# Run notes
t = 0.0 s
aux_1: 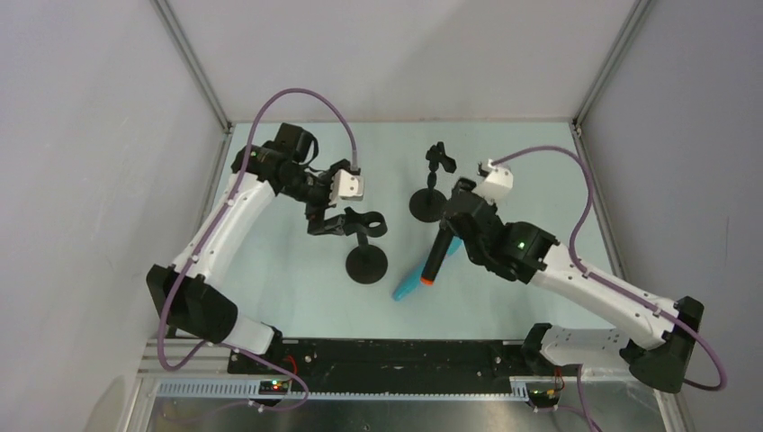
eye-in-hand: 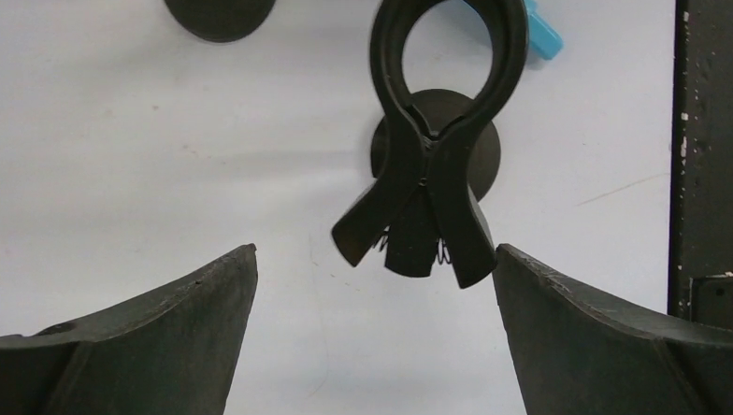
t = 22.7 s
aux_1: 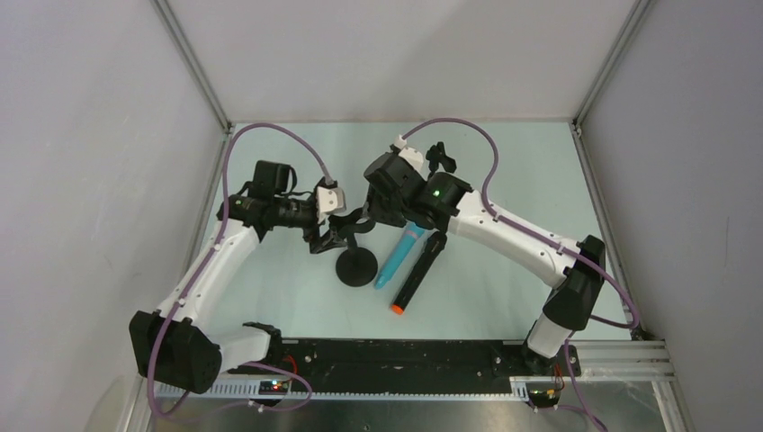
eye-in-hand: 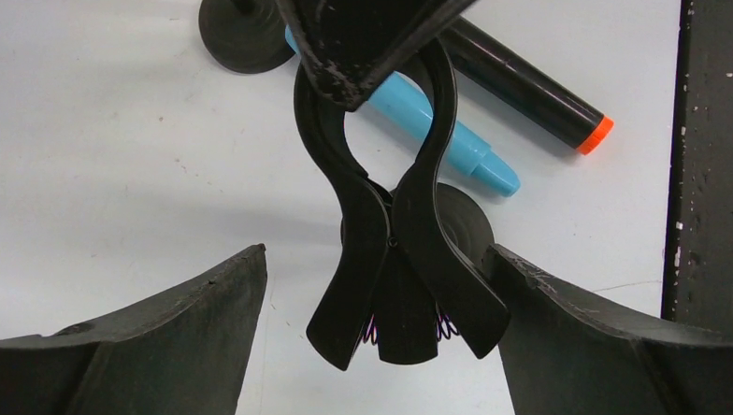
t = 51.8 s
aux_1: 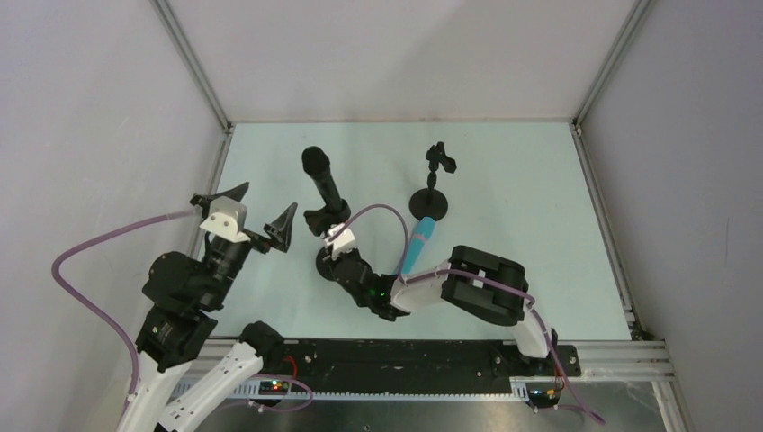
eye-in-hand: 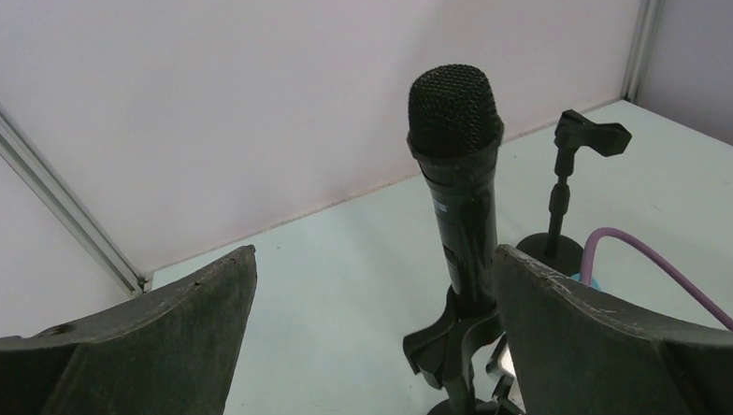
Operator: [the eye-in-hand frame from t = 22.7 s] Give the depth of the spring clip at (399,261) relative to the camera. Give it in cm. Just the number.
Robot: 10.4
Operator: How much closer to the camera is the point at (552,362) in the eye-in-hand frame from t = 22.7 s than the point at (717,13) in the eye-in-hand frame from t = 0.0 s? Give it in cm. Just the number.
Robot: 20.6
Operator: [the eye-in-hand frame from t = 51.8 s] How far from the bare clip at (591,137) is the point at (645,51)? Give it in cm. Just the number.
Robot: 64.0
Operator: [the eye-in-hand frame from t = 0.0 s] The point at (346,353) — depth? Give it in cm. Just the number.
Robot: 38.5
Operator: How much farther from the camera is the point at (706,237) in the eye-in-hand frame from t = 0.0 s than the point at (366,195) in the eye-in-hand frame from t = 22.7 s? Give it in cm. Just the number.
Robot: 21.4
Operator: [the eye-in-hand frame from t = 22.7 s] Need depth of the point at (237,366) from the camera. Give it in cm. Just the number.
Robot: 12.1
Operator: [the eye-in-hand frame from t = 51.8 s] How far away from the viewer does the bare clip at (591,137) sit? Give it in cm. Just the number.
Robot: 45.2
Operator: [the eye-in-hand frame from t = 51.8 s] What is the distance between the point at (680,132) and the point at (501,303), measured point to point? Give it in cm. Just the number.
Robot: 91.1
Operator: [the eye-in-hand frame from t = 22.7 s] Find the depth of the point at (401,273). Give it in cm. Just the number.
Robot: 10.4
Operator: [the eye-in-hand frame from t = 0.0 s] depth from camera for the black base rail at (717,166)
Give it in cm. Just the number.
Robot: 30.9
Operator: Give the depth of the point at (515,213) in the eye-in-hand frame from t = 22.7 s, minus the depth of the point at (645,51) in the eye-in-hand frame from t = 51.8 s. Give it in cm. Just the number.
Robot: -56.3
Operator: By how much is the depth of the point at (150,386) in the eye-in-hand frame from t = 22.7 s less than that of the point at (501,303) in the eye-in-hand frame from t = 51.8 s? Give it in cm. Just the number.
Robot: 6.3
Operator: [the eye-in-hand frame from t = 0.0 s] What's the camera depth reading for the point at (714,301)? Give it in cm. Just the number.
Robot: 32.1
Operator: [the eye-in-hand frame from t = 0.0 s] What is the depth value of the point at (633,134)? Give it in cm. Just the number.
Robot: 31.9
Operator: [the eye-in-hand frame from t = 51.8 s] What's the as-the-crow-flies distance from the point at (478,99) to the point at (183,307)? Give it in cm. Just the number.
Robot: 15.5
